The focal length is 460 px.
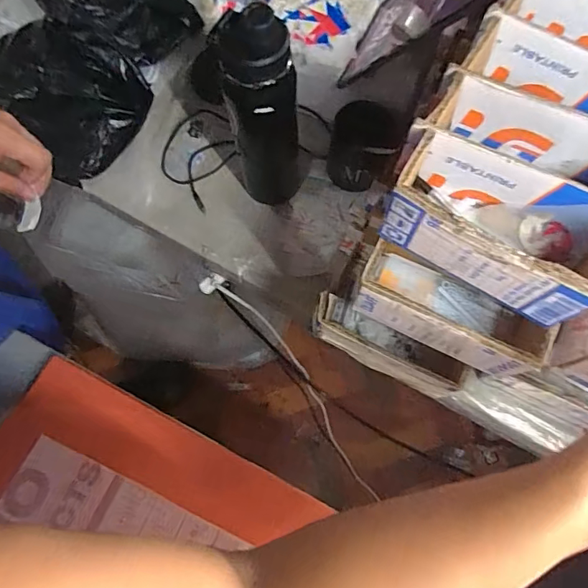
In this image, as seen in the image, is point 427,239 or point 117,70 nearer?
point 427,239

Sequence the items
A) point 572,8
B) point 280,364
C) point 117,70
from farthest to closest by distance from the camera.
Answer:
point 280,364 > point 117,70 > point 572,8

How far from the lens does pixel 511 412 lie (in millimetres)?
562

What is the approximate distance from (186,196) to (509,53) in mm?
444

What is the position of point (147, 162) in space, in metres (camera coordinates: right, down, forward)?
(-0.214, -0.192, 0.679)

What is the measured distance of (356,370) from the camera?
1368mm

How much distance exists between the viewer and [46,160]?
46.9cm

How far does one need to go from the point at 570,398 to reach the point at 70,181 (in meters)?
0.69

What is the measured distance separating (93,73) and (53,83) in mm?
62

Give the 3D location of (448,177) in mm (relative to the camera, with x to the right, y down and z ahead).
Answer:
(120, -91, 350)

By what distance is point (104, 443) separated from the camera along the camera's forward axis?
437 mm

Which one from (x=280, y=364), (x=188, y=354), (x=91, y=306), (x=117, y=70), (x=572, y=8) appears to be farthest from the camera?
(x=280, y=364)

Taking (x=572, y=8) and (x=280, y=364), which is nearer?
(x=572, y=8)

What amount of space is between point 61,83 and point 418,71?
0.51 metres

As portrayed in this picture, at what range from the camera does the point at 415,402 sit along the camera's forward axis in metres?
1.29

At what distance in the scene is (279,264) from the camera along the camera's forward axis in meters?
0.63

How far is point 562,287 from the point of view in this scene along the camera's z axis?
0.917 ft

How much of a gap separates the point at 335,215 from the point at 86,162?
1.187 feet

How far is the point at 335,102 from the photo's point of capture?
64.1 cm

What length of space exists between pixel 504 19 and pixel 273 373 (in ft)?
3.69

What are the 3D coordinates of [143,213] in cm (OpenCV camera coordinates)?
(-21.1, -11.3, 65.5)

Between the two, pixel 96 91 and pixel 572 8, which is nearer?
pixel 572 8

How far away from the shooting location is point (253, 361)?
1357 mm
